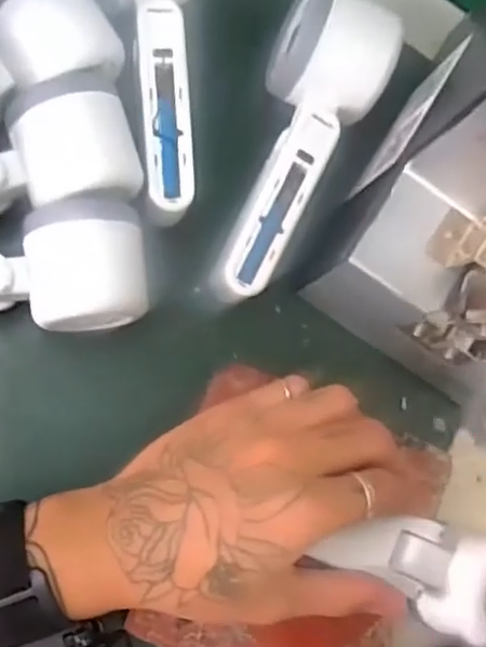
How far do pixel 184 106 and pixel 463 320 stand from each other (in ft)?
0.558

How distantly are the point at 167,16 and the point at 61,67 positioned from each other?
0.201 ft

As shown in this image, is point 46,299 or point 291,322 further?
point 291,322

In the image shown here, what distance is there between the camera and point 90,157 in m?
0.335

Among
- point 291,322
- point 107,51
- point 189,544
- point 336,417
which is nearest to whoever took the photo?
point 189,544

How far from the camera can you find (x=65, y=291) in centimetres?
33.1

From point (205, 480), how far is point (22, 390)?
121 mm

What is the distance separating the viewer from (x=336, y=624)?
338 mm

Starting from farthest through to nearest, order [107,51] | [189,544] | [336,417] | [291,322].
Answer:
[291,322], [107,51], [336,417], [189,544]

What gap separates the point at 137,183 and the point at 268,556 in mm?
192

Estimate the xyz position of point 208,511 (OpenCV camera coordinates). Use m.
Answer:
(-0.014, 0.077, 0.276)

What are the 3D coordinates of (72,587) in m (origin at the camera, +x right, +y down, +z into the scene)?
(-0.071, 0.110, 0.271)

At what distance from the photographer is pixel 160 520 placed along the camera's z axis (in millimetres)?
280

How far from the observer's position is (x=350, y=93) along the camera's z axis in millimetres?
381

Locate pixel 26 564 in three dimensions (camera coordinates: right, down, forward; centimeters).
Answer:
(-8.9, 9.9, 26.7)

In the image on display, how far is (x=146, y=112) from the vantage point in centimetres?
35.2

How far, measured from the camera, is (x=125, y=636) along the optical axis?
303mm

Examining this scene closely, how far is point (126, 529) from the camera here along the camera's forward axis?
0.280 meters

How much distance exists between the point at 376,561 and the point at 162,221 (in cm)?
20.7

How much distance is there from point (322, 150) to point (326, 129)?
1.1cm

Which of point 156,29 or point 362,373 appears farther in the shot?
point 362,373

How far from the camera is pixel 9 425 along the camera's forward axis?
345 mm

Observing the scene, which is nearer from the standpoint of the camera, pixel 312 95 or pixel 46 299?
pixel 46 299
